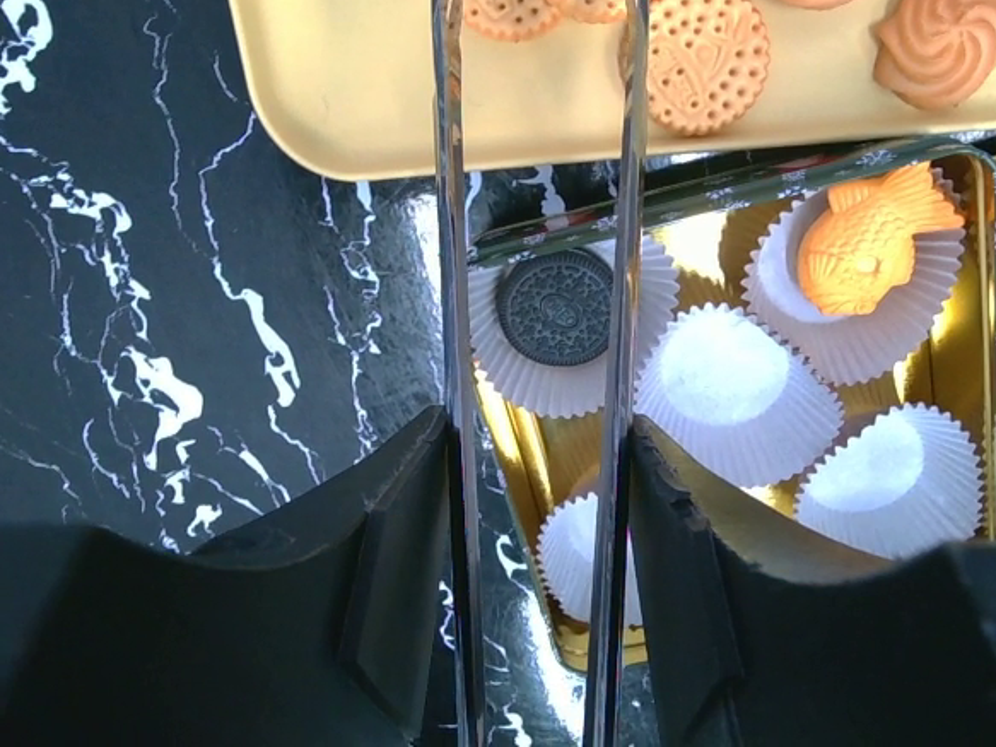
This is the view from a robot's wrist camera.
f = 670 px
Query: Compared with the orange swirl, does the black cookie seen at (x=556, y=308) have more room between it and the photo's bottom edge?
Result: No
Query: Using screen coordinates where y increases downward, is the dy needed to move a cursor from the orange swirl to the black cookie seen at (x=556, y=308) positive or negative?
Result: Positive
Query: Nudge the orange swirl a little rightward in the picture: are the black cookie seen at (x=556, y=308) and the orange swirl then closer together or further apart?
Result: Further apart
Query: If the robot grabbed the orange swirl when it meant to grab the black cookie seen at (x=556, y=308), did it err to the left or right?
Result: Right
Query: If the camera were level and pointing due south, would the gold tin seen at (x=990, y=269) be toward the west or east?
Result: West
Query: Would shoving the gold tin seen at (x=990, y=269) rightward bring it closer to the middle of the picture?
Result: No
